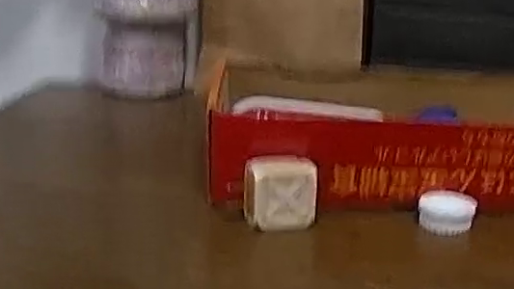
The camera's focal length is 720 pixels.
- After swapping the positions of the beige cube seen at (278,184) and the white bottle cap seen at (445,210) in an editor, which side of the white bottle cap seen at (445,210) is the beige cube seen at (278,184) on, right or left?
- Right.
- To slide the white bottle cap seen at (445,210) until it touches the beige cube seen at (278,184), which way, right or left, must the white bottle cap seen at (445,210) be pushed as seen in the image?
- Left.
